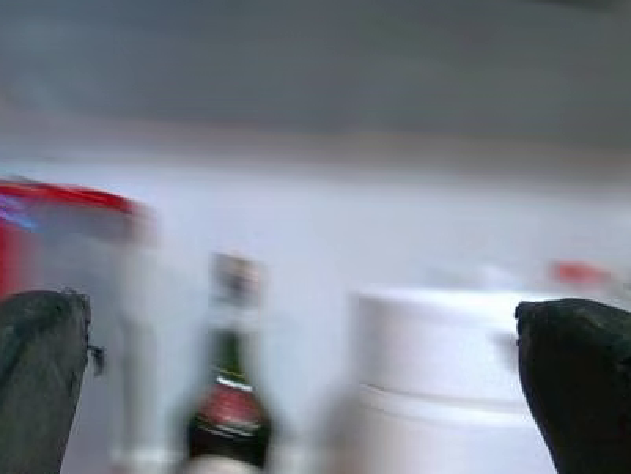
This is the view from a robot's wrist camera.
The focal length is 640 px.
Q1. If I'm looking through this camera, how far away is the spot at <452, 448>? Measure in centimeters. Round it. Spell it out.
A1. Forty-six centimetres

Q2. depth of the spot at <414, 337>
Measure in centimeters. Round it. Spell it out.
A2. Forty-eight centimetres

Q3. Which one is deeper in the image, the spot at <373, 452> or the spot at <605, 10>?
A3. The spot at <605, 10>

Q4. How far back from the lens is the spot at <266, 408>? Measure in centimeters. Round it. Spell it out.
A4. Fifty-six centimetres

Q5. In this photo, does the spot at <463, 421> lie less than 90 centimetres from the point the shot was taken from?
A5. Yes

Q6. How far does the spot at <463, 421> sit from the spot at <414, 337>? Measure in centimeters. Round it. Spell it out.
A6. Seven centimetres

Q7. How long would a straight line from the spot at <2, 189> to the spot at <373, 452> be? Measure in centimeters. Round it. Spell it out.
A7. Thirty-three centimetres

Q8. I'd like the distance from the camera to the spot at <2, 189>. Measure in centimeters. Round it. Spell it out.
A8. Thirty-nine centimetres

